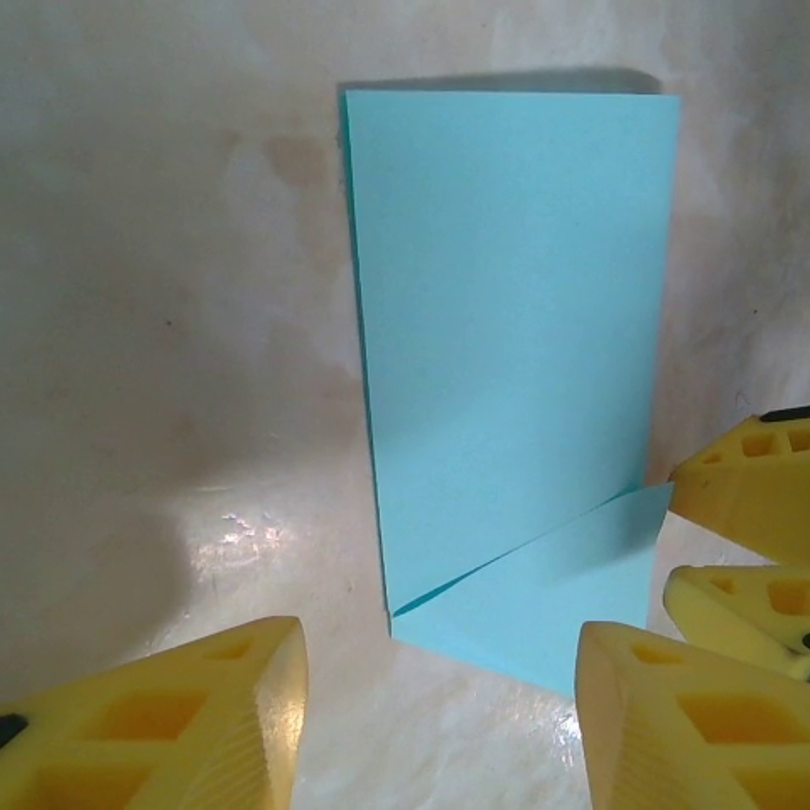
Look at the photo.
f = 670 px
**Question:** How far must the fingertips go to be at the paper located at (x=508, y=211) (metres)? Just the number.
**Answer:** 0.083

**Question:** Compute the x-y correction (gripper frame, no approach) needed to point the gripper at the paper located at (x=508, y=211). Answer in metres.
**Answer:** right: 0.013; up: 0.050

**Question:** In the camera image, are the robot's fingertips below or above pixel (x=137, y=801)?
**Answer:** above

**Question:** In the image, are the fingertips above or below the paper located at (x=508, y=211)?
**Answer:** below

